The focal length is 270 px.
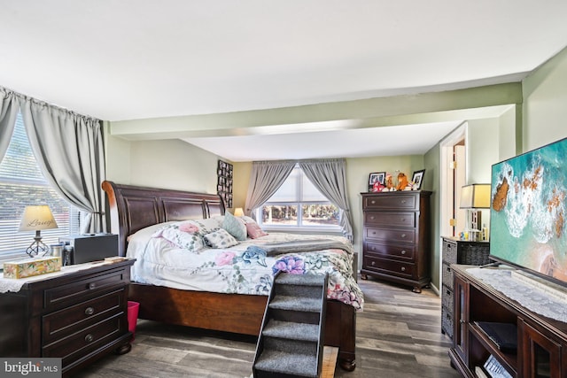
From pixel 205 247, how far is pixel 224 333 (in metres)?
0.90

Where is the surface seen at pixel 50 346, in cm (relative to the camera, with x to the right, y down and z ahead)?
(-158, 107, 181)

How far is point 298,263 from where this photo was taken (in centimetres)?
246

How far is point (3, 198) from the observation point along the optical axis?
7.21 feet

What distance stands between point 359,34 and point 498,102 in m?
1.43

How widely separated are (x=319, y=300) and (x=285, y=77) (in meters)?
1.82

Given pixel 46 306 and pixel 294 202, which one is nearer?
pixel 46 306

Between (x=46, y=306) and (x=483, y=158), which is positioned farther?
(x=483, y=158)

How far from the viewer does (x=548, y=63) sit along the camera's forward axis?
5.78ft

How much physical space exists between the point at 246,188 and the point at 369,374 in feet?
14.4

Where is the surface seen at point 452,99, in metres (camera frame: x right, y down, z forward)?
(1.41, -0.75, 2.24)

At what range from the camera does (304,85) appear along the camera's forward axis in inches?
85.4

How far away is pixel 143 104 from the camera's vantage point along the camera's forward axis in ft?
8.48

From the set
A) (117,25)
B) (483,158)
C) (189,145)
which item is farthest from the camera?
(189,145)

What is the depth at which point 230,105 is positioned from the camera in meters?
2.64

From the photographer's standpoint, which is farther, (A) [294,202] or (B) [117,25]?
(A) [294,202]

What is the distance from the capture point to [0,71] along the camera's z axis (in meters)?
1.90

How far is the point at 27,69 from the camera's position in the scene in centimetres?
189

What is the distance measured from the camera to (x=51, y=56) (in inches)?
68.1

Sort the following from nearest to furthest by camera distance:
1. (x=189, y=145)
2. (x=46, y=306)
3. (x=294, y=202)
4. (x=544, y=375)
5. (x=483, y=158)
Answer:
(x=544, y=375) < (x=46, y=306) < (x=483, y=158) < (x=189, y=145) < (x=294, y=202)

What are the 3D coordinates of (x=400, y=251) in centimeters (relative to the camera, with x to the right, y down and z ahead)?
(190, 102, 432)

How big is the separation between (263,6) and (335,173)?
4.25 metres

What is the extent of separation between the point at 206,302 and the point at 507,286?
235 centimetres
